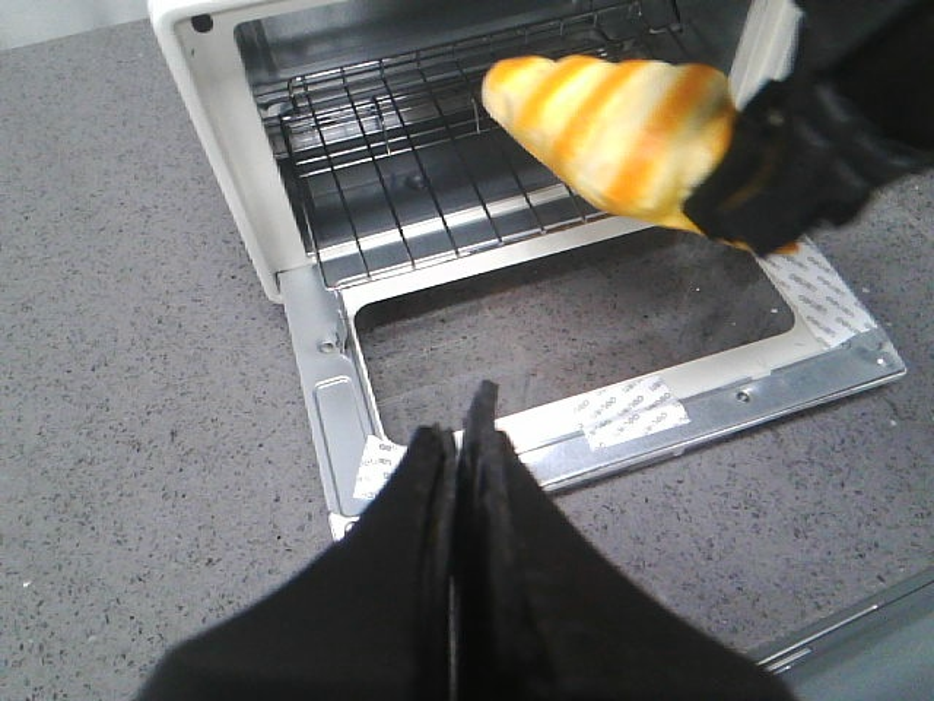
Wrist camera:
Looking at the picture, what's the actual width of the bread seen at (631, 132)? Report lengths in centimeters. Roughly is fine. 6
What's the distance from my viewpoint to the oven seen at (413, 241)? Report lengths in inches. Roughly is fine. 16
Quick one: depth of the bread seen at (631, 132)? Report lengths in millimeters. 291
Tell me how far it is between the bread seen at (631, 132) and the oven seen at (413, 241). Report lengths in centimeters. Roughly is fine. 15
